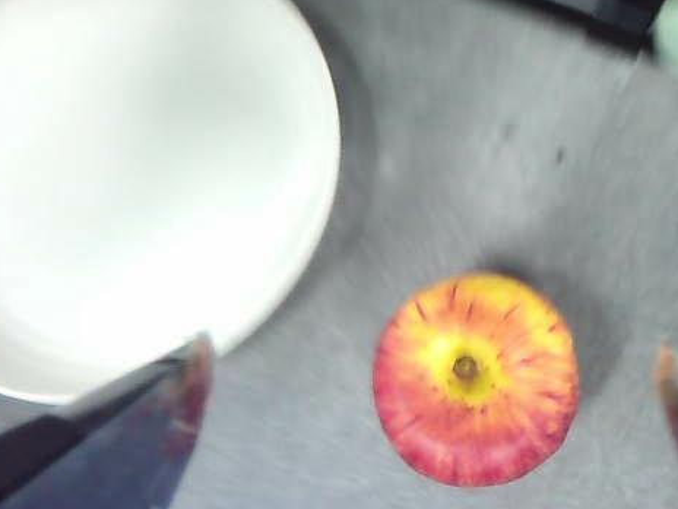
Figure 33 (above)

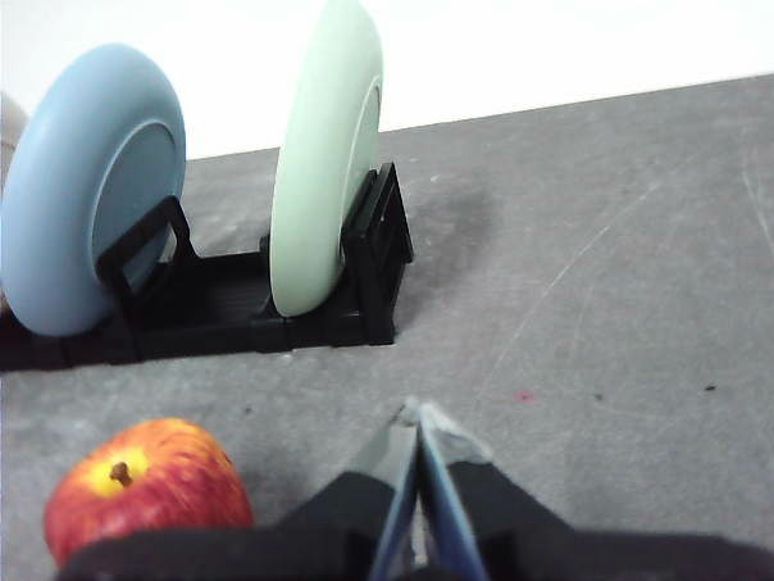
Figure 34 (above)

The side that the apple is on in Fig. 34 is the left.
